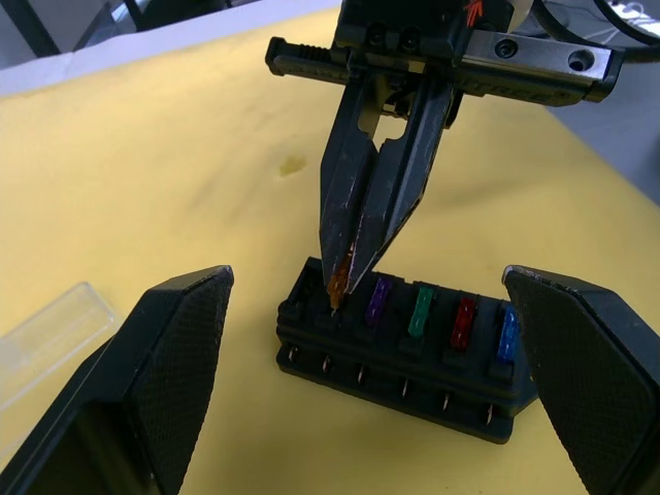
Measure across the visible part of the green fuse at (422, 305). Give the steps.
Actual size ≈ 2.0 cm
Opposite edges: (414, 337), (427, 286)
Size in pixels = √((427 - 414)² + (337 - 286)²) = 53 px
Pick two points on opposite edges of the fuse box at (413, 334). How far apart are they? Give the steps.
Actual size ≈ 4.9 cm
Opposite edges: (389, 406), (430, 284)
Size in pixels = √((430 - 389)² + (406 - 284)²) = 129 px
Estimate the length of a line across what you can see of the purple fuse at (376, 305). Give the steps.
Actual size ≈ 1.9 cm
Opposite edges: (369, 325), (386, 279)
Size in pixels = √((386 - 369)² + (325 - 279)²) = 49 px
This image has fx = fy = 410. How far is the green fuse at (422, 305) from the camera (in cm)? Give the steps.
Depth = focal length × actual size / size in pixels = 410 × 2.0 / 53 = 15.5 cm
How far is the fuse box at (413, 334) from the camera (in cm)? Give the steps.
Depth = focal length × actual size / size in pixels = 410 × 4.9 / 129 = 15.6 cm
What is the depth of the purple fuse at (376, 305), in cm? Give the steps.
Depth = focal length × actual size / size in pixels = 410 × 1.9 / 49 = 15.9 cm
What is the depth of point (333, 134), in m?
0.138
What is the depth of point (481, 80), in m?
0.125
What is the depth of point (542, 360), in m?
0.084
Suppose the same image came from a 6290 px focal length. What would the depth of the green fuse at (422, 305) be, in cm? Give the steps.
Depth = focal length × actual size / size in pixels = 6290 × 2.0 / 53 = 237.4 cm
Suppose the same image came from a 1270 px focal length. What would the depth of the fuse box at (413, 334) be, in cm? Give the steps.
Depth = focal length × actual size / size in pixels = 1270 × 4.9 / 129 = 48.2 cm
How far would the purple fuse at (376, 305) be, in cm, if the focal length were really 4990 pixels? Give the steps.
Depth = focal length × actual size / size in pixels = 4990 × 1.9 / 49 = 193.5 cm
